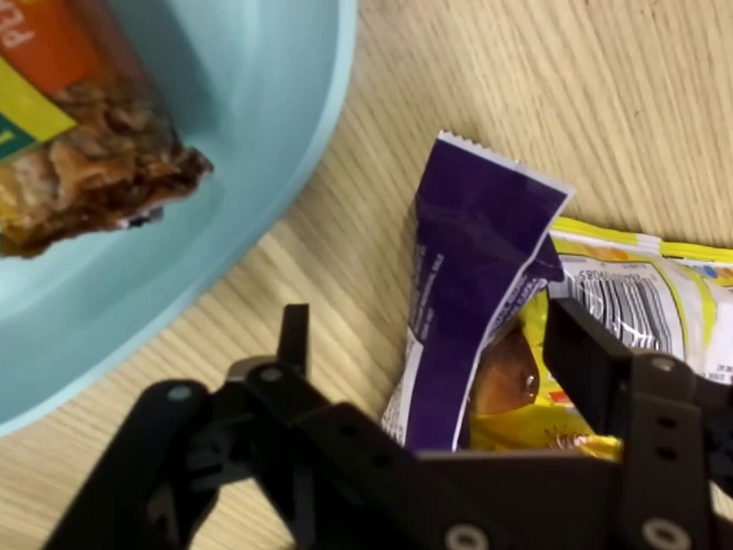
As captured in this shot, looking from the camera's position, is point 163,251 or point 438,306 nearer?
point 163,251

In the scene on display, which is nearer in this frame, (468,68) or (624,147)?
(468,68)

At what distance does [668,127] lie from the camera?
186mm

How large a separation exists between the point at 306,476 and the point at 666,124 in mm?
163

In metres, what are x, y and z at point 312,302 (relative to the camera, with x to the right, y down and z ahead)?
(-0.018, 0.009, 0.182)

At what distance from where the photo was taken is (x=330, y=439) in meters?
0.088

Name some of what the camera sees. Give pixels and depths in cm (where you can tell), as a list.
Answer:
- purple packet [482,214]
- yellow snack bag [628,298]: 17.0 cm

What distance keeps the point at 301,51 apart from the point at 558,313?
92 millimetres

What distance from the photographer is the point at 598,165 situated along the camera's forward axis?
186 millimetres

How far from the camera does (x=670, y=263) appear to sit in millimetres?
195

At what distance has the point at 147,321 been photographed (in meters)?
0.132

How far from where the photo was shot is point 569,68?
0.538 ft

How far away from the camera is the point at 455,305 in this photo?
0.157 m

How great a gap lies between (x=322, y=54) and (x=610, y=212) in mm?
128

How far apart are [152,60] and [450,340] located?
0.347 feet

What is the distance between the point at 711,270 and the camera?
213 mm

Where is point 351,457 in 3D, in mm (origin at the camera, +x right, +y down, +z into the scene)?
(-2, 27, 84)
